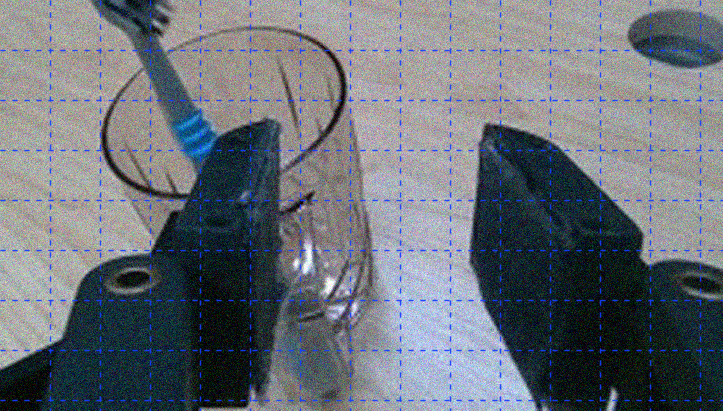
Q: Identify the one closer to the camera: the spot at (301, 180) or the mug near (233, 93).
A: the spot at (301, 180)
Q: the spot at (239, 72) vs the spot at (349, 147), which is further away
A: the spot at (239, 72)
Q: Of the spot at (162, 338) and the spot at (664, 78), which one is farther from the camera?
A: the spot at (664, 78)
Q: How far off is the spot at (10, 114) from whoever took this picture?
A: 37.1 cm
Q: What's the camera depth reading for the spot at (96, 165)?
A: 33.4 cm
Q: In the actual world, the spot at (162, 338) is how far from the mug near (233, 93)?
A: 17.8 cm
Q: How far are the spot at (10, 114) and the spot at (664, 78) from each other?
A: 36.3 cm
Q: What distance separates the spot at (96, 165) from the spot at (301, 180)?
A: 20.0 cm
